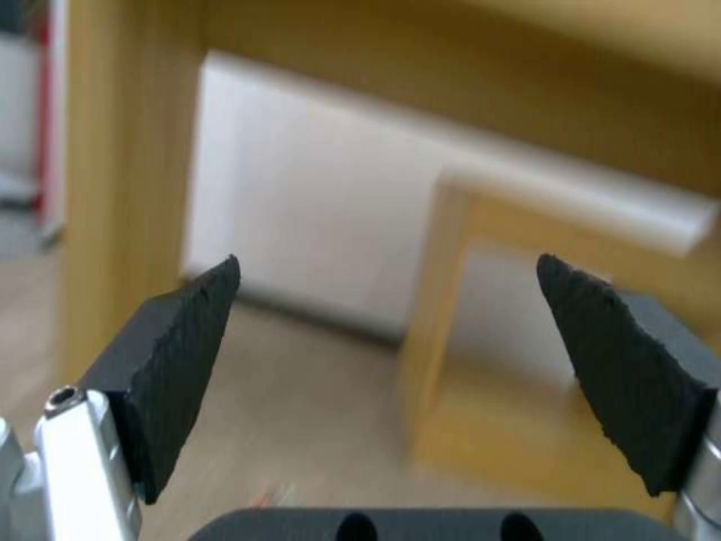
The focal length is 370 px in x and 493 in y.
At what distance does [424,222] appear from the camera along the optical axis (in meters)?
1.164

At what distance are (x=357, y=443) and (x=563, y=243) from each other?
1.671 ft

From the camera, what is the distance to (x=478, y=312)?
1190 millimetres

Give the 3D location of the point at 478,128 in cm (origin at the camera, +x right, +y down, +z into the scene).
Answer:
(27.3, -25.0, 83.7)

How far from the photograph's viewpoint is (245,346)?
0.965 m

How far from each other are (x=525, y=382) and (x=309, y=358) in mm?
610

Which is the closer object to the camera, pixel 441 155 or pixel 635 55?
pixel 635 55

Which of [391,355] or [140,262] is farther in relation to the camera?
[391,355]

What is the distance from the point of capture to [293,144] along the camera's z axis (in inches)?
44.98

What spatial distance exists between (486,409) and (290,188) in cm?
75.6

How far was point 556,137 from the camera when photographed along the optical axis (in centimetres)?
82.4

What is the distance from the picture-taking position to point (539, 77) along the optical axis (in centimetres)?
77.9

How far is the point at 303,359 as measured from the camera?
38.70 inches

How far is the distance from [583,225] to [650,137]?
0.305m

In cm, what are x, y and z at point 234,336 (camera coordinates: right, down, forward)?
(-34.8, 13.3, 99.3)

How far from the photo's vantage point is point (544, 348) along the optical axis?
119.4cm

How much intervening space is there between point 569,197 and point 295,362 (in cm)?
92.3

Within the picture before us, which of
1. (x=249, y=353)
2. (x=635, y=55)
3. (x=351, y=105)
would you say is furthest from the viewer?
(x=351, y=105)

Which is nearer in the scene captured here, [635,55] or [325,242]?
[635,55]

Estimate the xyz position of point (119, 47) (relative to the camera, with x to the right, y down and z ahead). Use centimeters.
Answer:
(-38.1, -26.5, 56.2)

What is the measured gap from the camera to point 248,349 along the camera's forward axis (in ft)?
3.138

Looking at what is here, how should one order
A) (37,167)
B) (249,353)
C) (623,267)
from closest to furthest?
(623,267) < (249,353) < (37,167)

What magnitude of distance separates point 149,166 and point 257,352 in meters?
0.434
